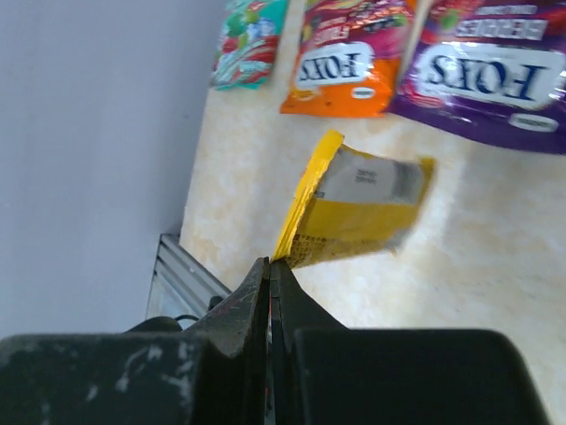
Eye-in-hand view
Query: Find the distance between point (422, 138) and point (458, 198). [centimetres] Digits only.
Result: 5.6
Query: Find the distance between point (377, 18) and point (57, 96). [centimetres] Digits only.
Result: 43.4
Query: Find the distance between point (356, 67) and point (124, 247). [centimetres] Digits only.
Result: 49.0
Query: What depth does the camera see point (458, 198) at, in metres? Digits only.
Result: 0.263
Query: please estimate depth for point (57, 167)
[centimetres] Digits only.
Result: 52.4
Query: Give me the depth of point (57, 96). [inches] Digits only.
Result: 19.6
